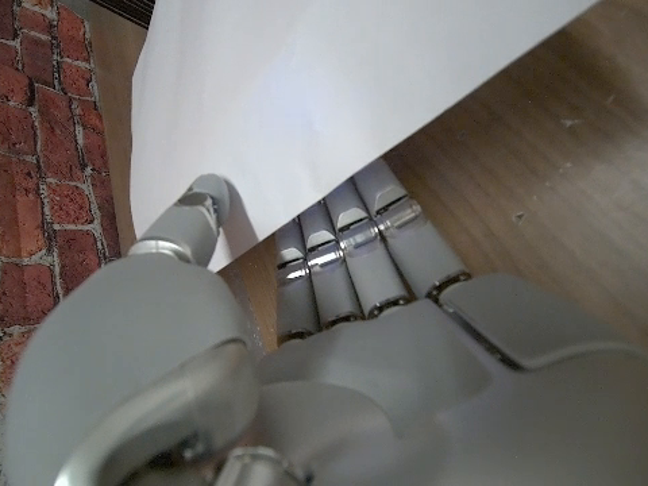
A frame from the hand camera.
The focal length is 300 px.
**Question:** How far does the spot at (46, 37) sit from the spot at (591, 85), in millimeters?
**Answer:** My estimate is 1001 mm.

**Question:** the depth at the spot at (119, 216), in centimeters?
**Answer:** The spot at (119, 216) sits about 49.1 cm away.

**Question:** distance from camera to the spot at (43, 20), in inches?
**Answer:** Close to 26.8 in.

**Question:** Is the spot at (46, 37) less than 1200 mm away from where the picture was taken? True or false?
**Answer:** True

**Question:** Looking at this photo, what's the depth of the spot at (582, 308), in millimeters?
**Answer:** That's 132 mm.

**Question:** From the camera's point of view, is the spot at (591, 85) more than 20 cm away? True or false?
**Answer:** False

